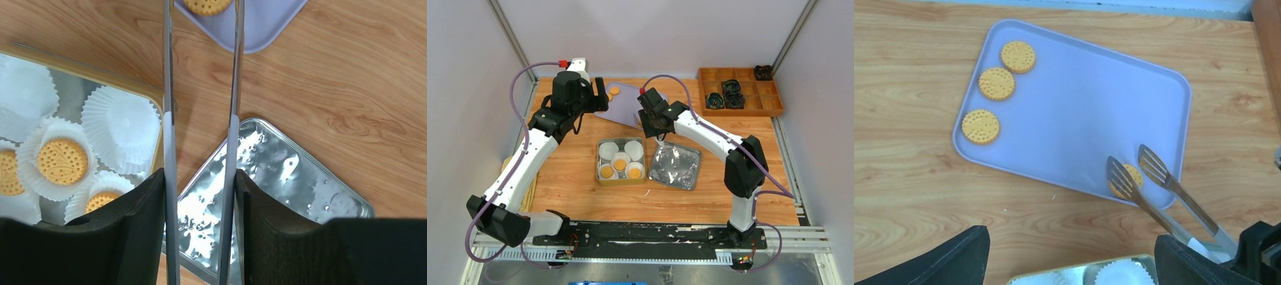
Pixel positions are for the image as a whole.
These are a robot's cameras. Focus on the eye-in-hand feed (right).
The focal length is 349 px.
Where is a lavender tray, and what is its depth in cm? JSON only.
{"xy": [1078, 101], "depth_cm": 49.3}
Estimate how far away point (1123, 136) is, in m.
0.493
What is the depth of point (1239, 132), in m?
0.534
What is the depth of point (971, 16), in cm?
49.8
